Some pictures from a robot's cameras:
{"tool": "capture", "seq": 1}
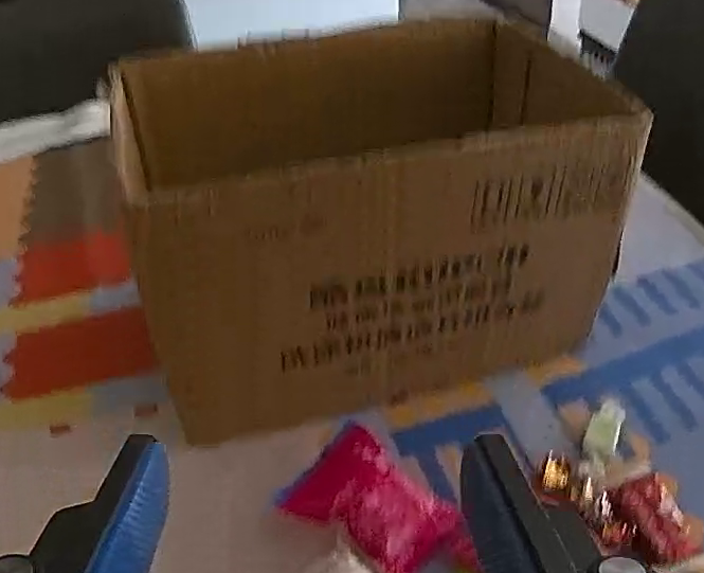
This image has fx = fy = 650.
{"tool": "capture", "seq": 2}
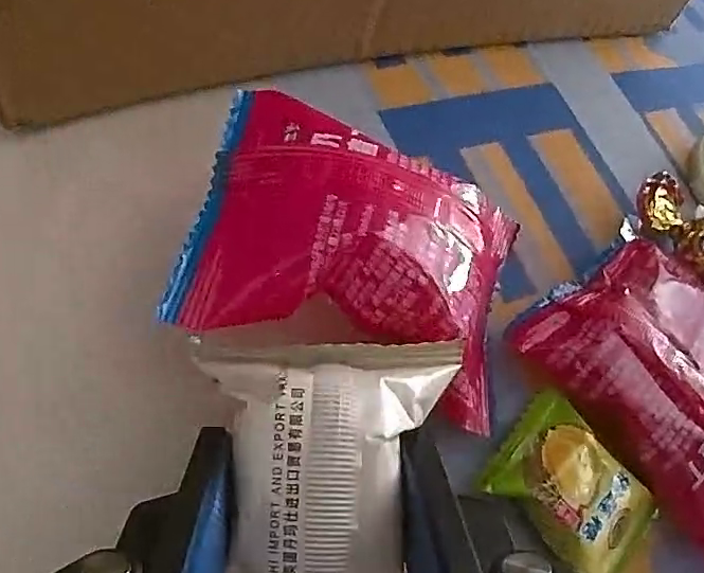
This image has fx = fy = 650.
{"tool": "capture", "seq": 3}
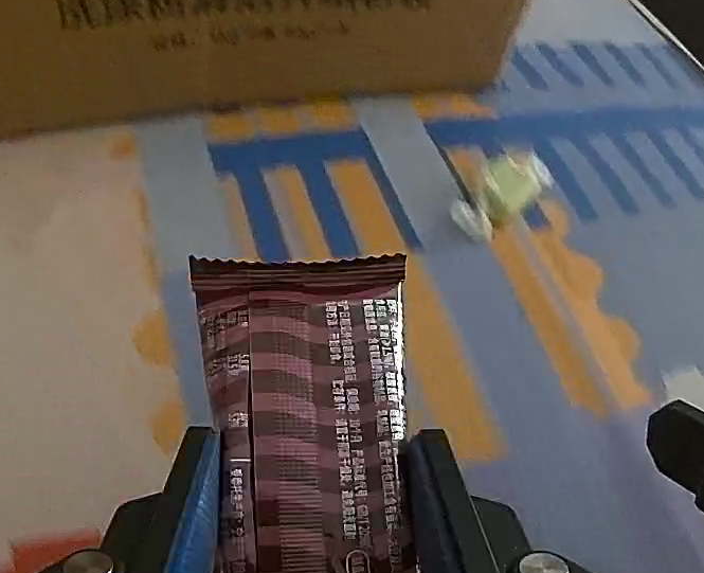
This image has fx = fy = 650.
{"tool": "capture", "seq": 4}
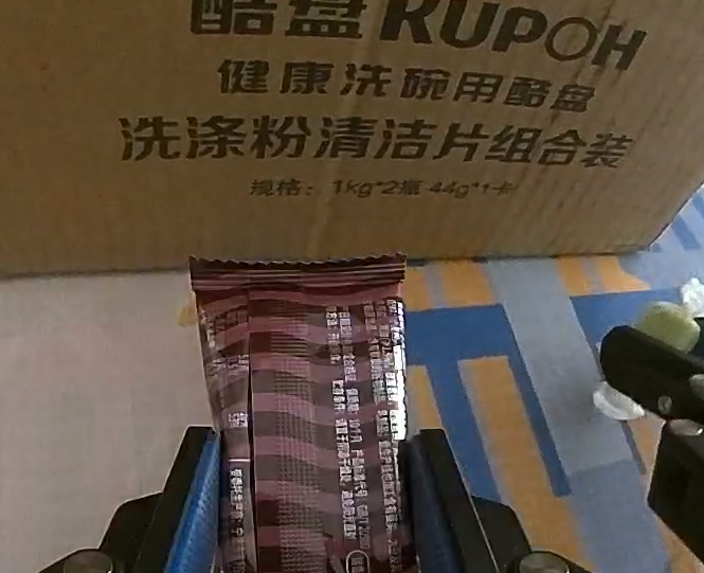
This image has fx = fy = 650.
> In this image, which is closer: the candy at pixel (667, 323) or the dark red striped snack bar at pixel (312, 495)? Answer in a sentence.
Measured from the camera, the closer of the candy at pixel (667, 323) and the dark red striped snack bar at pixel (312, 495) is the dark red striped snack bar.
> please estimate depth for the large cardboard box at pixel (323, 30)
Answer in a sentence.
The distance between the camera and the large cardboard box at pixel (323, 30) comes out to 0.122m.
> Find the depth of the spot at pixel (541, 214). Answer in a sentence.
From the lens, the spot at pixel (541, 214) is about 0.188m away.
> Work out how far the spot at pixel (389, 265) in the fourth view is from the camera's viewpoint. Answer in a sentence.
The image puts the spot at pixel (389, 265) in the fourth view at a depth of 0.138m.
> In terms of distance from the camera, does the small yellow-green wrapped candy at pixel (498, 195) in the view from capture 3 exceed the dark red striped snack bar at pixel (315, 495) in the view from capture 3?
yes
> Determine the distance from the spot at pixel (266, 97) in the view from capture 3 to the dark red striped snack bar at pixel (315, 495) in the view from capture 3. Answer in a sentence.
As the crow flies, the spot at pixel (266, 97) in the view from capture 3 to the dark red striped snack bar at pixel (315, 495) in the view from capture 3 is 0.174m.
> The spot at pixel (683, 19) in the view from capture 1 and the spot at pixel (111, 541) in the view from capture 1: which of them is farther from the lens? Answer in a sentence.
Of the two, the spot at pixel (683, 19) in the view from capture 1 and the spot at pixel (111, 541) in the view from capture 1, the farther is the spot at pixel (683, 19) in the view from capture 1.
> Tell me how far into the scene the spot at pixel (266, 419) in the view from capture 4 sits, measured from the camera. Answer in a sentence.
The range from the camera to the spot at pixel (266, 419) in the view from capture 4 is 0.118m.
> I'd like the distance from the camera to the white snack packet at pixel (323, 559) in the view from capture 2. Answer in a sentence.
The white snack packet at pixel (323, 559) in the view from capture 2 is at a depth of 0.100m.
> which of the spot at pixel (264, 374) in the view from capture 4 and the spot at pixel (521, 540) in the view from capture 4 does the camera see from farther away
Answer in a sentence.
Looking at the spot at pixel (264, 374) in the view from capture 4 and the spot at pixel (521, 540) in the view from capture 4, the one further back is the spot at pixel (264, 374) in the view from capture 4.
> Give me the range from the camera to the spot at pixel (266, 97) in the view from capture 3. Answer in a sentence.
Seen from the camera, the spot at pixel (266, 97) in the view from capture 3 lies at a depth of 0.245m.
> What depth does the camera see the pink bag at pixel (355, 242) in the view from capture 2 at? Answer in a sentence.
Relative to the camera, the pink bag at pixel (355, 242) in the view from capture 2 sits at a depth of 0.119m.
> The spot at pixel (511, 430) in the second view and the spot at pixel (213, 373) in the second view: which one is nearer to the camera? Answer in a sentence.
Comparing the spot at pixel (511, 430) in the second view and the spot at pixel (213, 373) in the second view, the smaller distance from the camera belongs to the spot at pixel (213, 373) in the second view.
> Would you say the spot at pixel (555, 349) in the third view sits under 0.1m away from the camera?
no
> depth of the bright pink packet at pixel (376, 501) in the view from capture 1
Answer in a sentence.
The estimated depth of the bright pink packet at pixel (376, 501) in the view from capture 1 from the camera is 0.258m.
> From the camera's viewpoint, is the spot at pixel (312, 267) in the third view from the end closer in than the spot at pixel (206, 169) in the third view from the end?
yes
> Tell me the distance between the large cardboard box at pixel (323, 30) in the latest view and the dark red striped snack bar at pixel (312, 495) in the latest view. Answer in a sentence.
Taking depth into account, the large cardboard box at pixel (323, 30) in the latest view and the dark red striped snack bar at pixel (312, 495) in the latest view are 0.089m apart.
